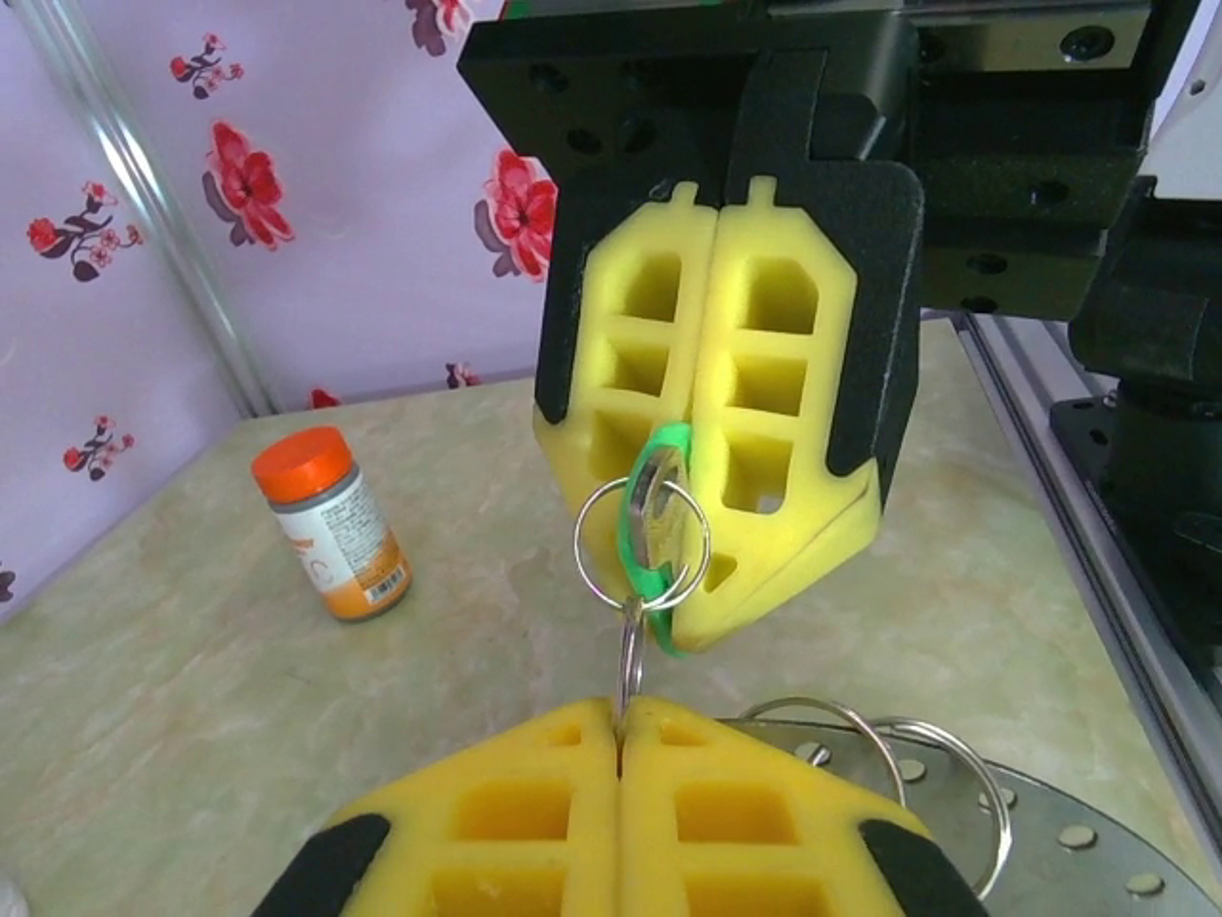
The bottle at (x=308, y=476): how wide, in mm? 50
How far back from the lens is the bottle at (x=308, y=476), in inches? 15.8
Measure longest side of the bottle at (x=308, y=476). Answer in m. 0.114
